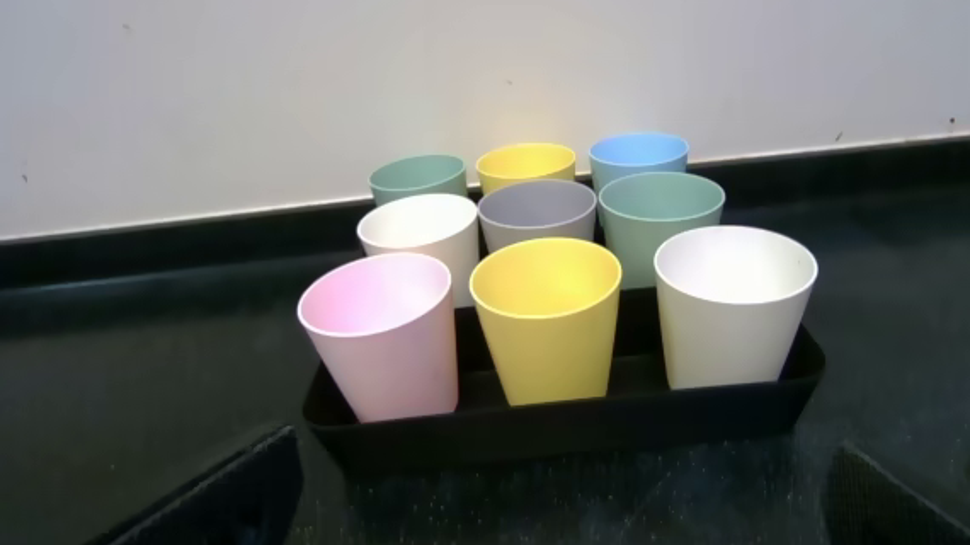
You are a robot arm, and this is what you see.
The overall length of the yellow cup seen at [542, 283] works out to 88 millimetres.
